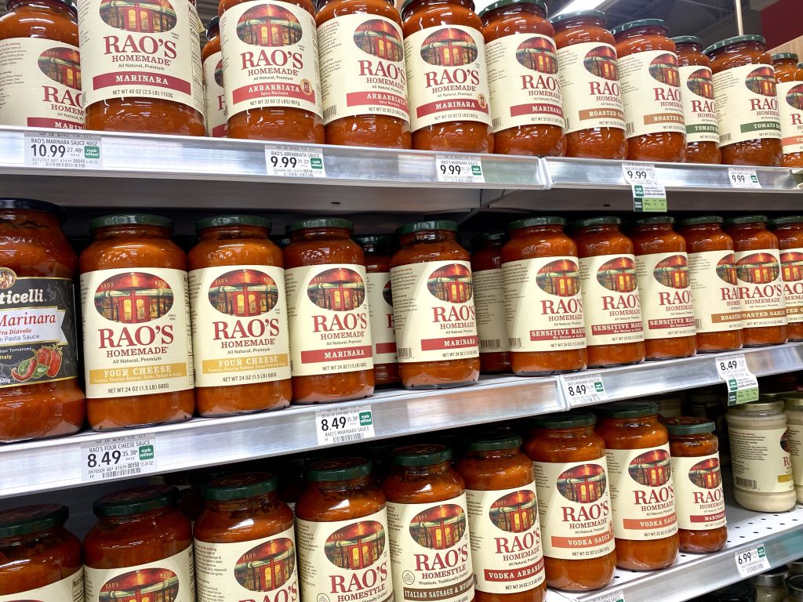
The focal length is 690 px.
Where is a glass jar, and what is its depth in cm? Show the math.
Pixel: (135, 324)
Endpoints: (132, 213), (139, 426)
Span in the image = √((139 - 132)² + (426 - 213)²) = 213 px
True span ≈ 18.4 cm
Distance from the camera = focal length · true span / span in the image = 690 · 18.4 / 213 = 59.6 cm
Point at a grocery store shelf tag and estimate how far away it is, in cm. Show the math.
Pixel: (118, 458)
Endpoints: (81, 465), (156, 449)
Span in the image = √((156 - 81)² + (465 - 449)²) = 77 px
True span ≈ 6.3 cm
Distance from the camera = focal length · true span / span in the image = 690 · 6.3 / 77 = 56.5 cm
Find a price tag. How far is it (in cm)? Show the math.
Pixel: (63, 150)
Endpoints: (25, 147), (100, 154)
Span in the image = √((100 - 25)² + (154 - 147)²) = 75 px
True span ≈ 6.2 cm
Distance from the camera = focal length · true span / span in the image = 690 · 6.2 / 75 = 57.0 cm
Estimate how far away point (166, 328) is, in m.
0.610
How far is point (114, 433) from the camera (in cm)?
57.9
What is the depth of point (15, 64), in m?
0.647
